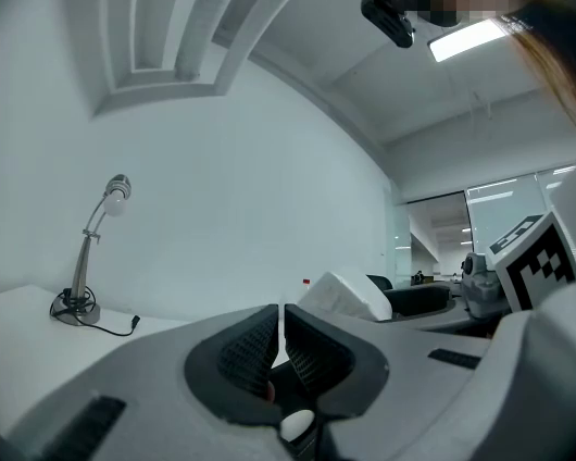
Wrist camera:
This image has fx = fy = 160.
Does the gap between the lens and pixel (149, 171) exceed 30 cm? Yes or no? yes
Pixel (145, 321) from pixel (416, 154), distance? around 367.6 cm
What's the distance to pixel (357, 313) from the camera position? around 12.3 cm
